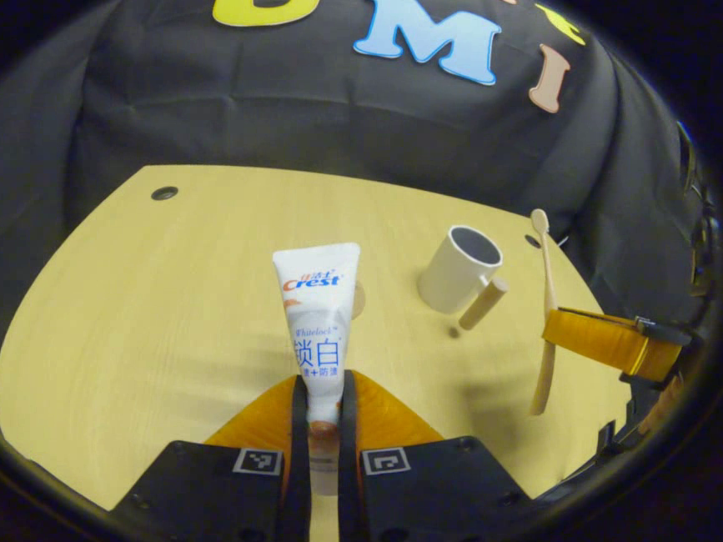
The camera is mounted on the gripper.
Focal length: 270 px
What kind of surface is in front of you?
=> It is a light, wood-coloured tabletop with a dark cloth draped behind it.
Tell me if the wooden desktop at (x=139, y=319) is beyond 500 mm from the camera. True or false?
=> false
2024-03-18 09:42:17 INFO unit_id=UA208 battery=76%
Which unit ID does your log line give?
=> UA208
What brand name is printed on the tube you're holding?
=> Crest
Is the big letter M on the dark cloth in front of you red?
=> No, the letter M is light blue.
